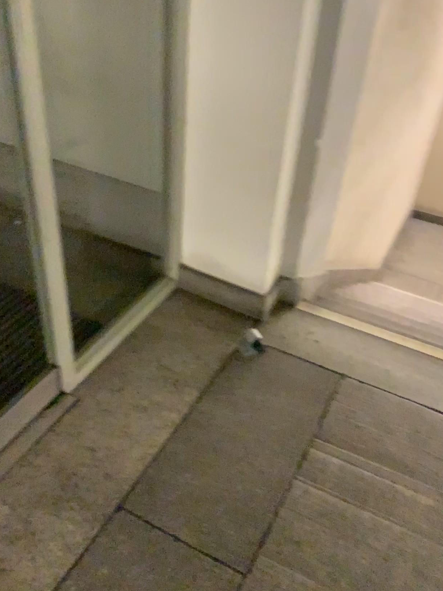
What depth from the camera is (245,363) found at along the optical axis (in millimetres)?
1952

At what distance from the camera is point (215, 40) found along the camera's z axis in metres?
1.69

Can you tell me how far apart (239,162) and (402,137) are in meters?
1.92

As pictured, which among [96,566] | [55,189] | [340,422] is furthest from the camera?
[55,189]

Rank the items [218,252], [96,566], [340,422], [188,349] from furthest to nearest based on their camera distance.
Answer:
[218,252] → [188,349] → [340,422] → [96,566]

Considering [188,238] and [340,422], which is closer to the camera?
[340,422]

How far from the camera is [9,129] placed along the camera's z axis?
252cm

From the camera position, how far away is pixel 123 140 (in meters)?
2.23

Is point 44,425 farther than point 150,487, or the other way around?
point 44,425

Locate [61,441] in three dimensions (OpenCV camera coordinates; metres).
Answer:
(-0.45, 0.41, 1.63)

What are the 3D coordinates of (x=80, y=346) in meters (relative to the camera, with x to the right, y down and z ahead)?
(-0.46, 0.17, 1.87)

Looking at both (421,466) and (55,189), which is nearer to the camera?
(421,466)

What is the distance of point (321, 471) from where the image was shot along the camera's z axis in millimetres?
1619

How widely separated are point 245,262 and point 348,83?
69cm

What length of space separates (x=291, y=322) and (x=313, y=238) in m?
0.31

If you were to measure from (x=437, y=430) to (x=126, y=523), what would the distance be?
0.96 metres

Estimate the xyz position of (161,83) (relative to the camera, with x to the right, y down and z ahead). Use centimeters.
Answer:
(-21, -74, 201)

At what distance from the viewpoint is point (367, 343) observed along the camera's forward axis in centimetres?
207

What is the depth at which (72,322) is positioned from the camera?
1948 millimetres

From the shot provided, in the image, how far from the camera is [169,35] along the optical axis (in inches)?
74.5

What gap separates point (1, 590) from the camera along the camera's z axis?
1.30 meters

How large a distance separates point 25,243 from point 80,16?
931 millimetres

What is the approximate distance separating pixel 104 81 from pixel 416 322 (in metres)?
1.64
